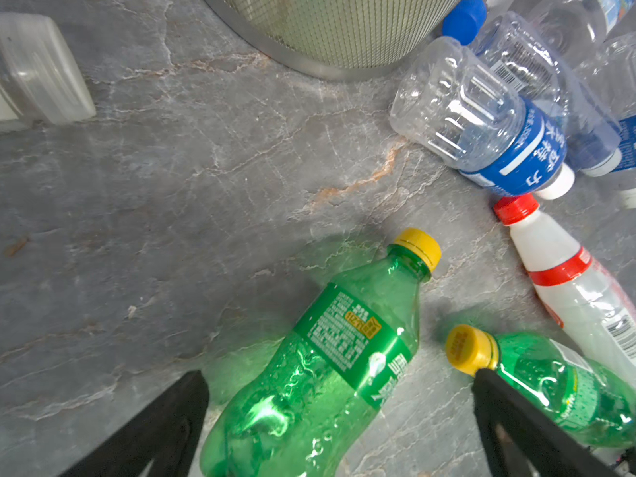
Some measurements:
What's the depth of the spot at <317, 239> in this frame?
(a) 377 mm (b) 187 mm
b

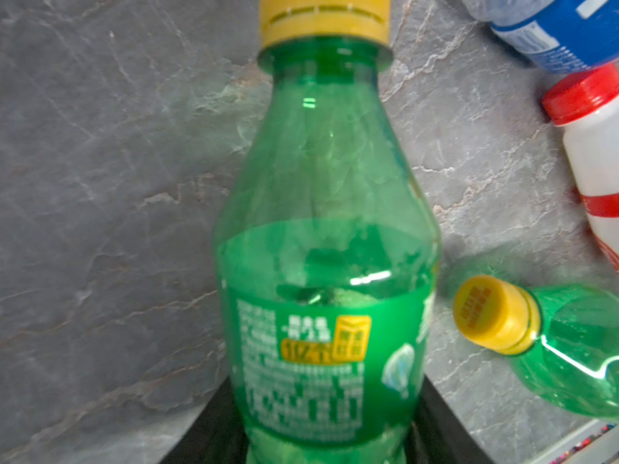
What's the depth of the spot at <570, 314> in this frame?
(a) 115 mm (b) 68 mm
a

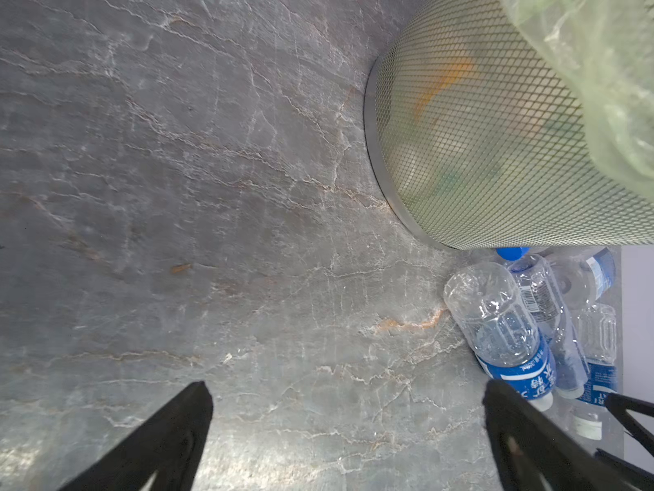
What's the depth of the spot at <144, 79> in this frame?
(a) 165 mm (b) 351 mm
a

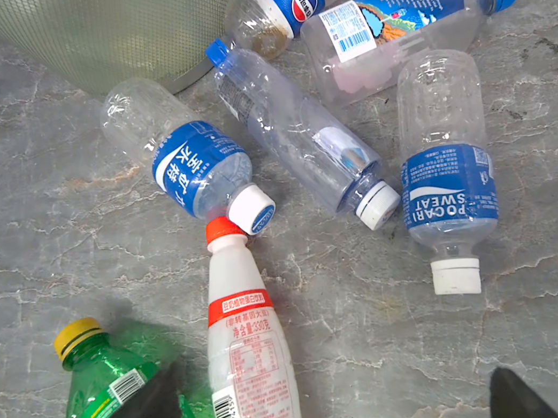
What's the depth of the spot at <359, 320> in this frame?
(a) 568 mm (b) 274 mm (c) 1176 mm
b

